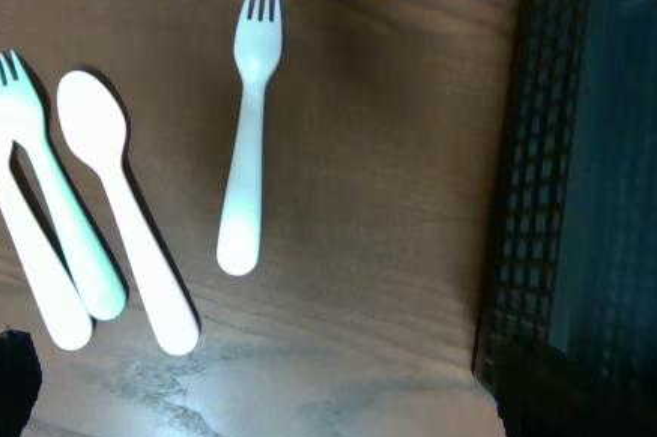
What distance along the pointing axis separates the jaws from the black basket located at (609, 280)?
14.3 centimeters
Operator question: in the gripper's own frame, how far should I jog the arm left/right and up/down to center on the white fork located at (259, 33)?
0.1 centimeters to the right and 2.9 centimeters up
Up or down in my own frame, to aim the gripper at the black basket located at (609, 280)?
Down
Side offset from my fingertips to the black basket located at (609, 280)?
19.1 centimeters to the right
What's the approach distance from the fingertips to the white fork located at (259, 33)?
20.6 centimeters
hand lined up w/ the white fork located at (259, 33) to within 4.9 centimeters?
Yes
